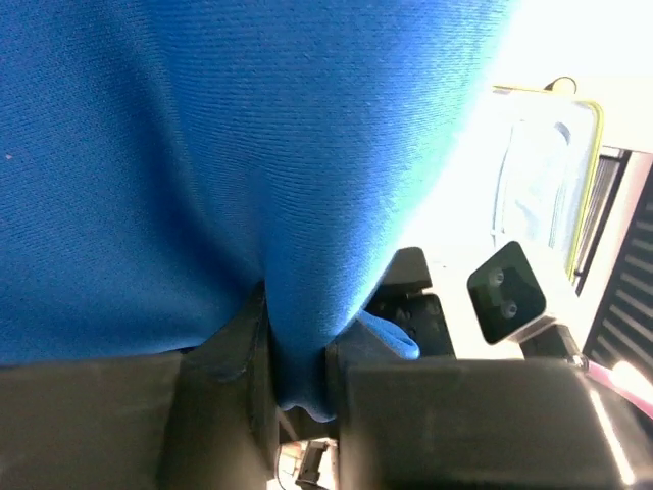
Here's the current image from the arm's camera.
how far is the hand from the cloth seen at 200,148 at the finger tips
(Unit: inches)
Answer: 3.1 inches.
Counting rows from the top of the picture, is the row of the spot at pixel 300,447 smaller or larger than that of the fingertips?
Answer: Larger.
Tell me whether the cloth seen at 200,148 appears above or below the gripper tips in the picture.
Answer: Above.
